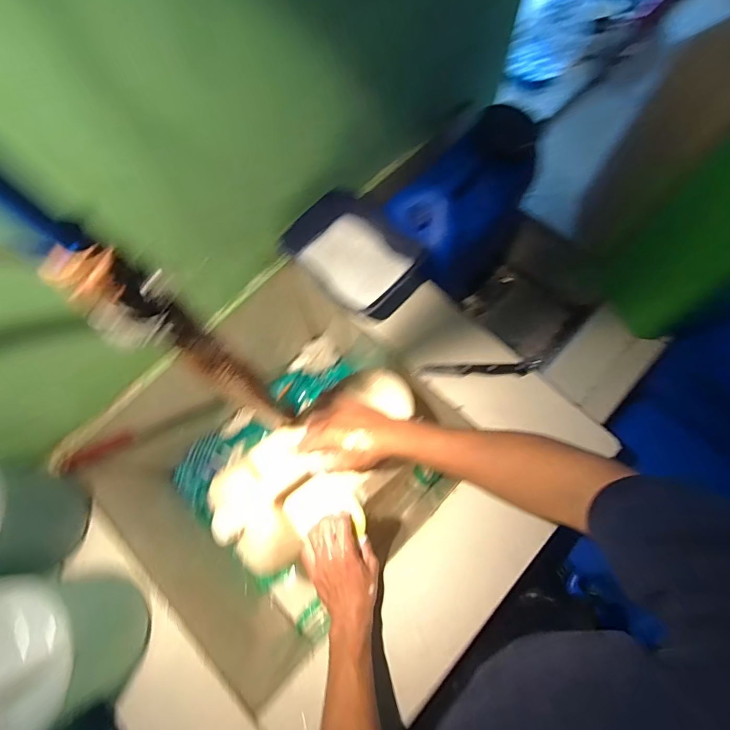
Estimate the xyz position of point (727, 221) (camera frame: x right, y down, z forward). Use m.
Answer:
(0.552, -0.219, 0.624)

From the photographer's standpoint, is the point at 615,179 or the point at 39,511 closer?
the point at 39,511

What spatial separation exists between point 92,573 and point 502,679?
1.800 feet

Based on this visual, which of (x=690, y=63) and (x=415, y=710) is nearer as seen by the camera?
(x=415, y=710)

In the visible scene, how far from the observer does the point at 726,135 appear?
0.58 metres

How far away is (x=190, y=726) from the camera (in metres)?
0.52

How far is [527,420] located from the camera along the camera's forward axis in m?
0.64

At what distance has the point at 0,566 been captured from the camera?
18.02 inches

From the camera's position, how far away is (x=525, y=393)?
0.65 metres

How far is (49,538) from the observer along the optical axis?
1.812 feet

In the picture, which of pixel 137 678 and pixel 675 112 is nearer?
pixel 137 678

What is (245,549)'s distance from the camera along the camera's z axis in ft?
1.94

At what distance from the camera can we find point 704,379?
2.722 feet

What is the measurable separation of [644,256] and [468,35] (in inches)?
20.54

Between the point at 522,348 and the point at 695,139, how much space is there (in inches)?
21.89

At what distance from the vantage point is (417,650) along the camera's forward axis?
0.55m

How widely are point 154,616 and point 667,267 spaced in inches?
39.70

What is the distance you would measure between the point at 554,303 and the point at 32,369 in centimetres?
109.8

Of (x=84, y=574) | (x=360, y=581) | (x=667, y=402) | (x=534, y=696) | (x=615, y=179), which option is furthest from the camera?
(x=667, y=402)

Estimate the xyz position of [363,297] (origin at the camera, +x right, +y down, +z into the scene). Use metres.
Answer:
(-0.002, -0.109, 0.664)

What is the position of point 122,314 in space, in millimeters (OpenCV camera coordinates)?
(-134, -28, 228)

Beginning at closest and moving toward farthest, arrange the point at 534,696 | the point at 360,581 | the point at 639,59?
the point at 534,696, the point at 360,581, the point at 639,59

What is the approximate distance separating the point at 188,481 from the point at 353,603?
559 mm
